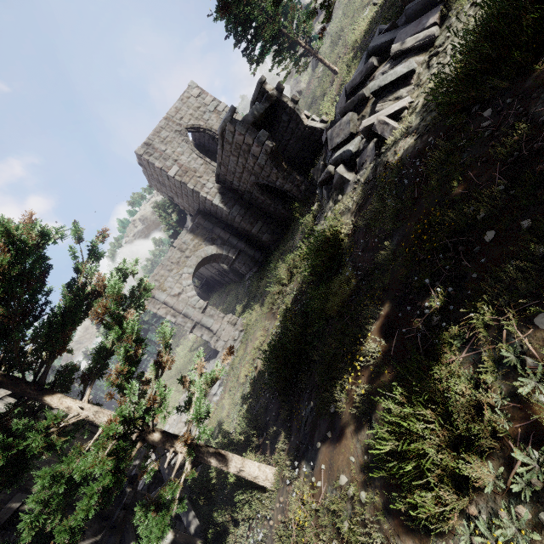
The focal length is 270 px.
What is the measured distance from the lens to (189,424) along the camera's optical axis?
543 centimetres

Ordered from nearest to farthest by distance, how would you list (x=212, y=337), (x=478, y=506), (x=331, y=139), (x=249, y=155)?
(x=478, y=506), (x=331, y=139), (x=249, y=155), (x=212, y=337)

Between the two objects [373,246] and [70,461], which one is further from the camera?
[373,246]

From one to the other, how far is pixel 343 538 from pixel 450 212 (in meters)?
4.16

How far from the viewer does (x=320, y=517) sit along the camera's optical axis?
3.46 meters

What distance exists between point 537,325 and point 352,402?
94.4 inches

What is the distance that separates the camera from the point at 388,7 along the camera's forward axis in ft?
40.3

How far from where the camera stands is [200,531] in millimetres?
7438

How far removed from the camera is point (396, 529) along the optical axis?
2584 millimetres

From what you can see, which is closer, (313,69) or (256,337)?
(256,337)

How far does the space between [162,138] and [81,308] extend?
45.1 ft

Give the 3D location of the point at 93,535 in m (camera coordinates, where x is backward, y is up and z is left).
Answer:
(-6.05, -5.86, 3.96)

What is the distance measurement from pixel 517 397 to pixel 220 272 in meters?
27.9

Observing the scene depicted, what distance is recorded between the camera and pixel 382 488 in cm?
288

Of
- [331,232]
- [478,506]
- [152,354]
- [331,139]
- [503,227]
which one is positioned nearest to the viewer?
[478,506]

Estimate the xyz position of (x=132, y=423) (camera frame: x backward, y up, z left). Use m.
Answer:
(-4.20, -2.34, 2.16)

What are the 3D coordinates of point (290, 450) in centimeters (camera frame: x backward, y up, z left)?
(-557, -367, -37)

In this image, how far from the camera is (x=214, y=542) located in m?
6.82

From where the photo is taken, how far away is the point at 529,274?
2.33 meters

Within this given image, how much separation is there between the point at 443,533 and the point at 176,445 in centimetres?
459

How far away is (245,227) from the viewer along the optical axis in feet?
56.9

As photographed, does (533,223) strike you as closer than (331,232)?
Yes

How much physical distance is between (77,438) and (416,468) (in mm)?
10402
